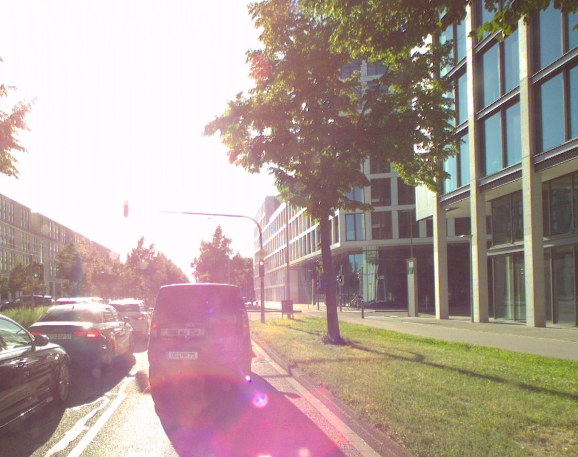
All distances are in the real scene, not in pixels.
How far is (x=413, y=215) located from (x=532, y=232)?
20174 mm

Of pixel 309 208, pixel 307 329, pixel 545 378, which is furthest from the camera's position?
pixel 307 329

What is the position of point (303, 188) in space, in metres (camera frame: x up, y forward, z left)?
(1.07, 13.85, -0.29)

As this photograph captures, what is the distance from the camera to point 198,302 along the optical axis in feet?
24.2

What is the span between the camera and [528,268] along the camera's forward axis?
2317cm

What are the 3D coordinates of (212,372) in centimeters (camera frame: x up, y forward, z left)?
(-226, 714, 124)

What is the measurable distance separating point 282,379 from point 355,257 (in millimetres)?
47929

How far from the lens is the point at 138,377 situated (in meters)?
8.12

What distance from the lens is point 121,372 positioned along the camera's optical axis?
8.67 m

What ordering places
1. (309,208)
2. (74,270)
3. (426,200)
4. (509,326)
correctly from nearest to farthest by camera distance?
(309,208)
(509,326)
(426,200)
(74,270)

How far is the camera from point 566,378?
27.2 ft

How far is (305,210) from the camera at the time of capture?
1475cm

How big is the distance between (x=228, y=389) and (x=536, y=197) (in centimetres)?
1986

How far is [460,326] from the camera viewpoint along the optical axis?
23.8 m

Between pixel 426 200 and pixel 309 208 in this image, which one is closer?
pixel 309 208

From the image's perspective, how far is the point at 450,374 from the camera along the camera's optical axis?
8464 millimetres

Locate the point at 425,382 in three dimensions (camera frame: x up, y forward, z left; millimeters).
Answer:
(-2446, 7713, -2096)

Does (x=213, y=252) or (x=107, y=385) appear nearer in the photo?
(x=107, y=385)

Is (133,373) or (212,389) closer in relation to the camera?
(212,389)

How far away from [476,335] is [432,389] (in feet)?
41.9

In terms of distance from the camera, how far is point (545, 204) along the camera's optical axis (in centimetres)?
2322

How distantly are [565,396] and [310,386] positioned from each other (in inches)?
134

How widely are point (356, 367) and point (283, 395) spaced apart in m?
2.27
